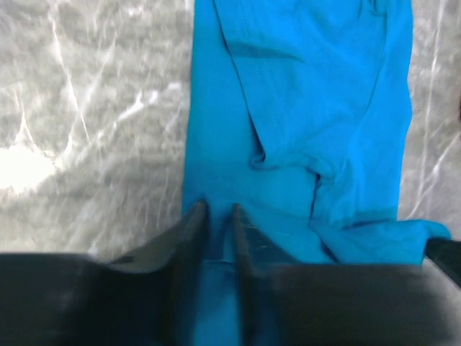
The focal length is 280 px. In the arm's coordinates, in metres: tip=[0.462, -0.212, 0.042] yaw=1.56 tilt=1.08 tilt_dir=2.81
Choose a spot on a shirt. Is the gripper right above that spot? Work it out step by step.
Shirt: at (302, 108)
Spot straight below the gripper: (199, 207)
Offset right in the picture ≈ 0.064 m
Offset up in the picture ≈ 0.067 m
Picture right, in the arm's axes = (cos(yaw), sin(yaw)) = (cos(1.56), sin(1.56)) = (0.011, 1.000)
Picture up, in the arm's axes = (-sin(yaw), cos(yaw)) = (-1.000, 0.011)
Move = offset right · picture right + offset up · picture up = 0.064 · (0.011, 1.000) + 0.067 · (-1.000, 0.011) = (-0.066, 0.065) m
Target = tip + move = (0.462, -0.212) + (-0.066, 0.065) = (0.396, -0.147) m
Length of the move = √((-0.066)² + 0.065²) = 0.093 m
Lined up (within 0.02 m)? 0.093 ≥ 0.02, so no
